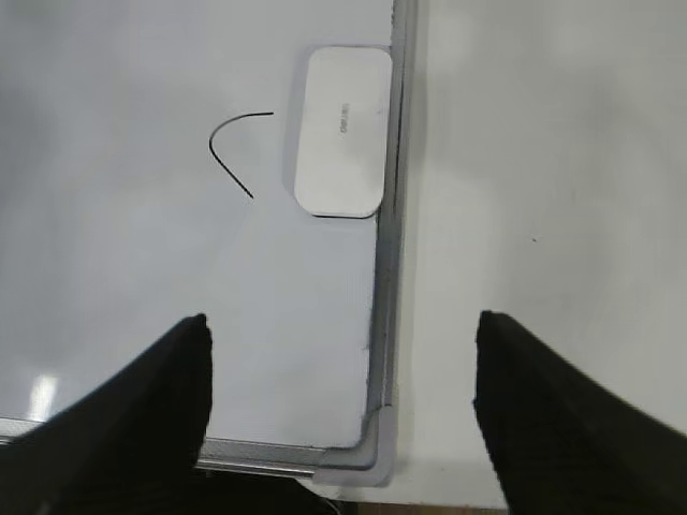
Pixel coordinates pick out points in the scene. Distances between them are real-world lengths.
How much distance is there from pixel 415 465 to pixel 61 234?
0.972ft

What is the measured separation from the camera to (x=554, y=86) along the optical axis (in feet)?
1.314

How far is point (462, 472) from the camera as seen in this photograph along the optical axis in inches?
12.99

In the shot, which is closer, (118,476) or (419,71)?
(118,476)

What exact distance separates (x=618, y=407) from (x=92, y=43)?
47.1 cm

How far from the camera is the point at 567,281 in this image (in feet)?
1.177

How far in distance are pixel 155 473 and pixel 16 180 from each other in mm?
396

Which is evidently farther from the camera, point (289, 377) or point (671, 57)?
point (671, 57)

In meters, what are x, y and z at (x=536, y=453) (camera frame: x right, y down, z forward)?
(0.031, 0.036, 0.088)

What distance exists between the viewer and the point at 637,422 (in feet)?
0.246

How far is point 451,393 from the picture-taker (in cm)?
34.4

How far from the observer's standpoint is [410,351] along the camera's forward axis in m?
0.353

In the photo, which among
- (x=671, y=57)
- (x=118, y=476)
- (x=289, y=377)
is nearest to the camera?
(x=118, y=476)

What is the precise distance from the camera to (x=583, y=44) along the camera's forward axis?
1.341ft

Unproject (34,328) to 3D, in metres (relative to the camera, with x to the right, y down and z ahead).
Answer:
(-0.217, 0.063, 0.370)

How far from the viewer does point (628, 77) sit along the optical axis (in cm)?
39.9

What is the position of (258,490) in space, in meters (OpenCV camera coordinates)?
(-0.056, 0.161, 0.337)

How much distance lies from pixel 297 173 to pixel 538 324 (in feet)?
0.624

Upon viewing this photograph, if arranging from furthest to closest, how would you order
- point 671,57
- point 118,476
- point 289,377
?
point 671,57 → point 289,377 → point 118,476

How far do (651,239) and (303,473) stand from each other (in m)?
0.277

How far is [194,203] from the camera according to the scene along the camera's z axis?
0.388 metres

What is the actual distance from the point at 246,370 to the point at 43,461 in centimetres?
29.2
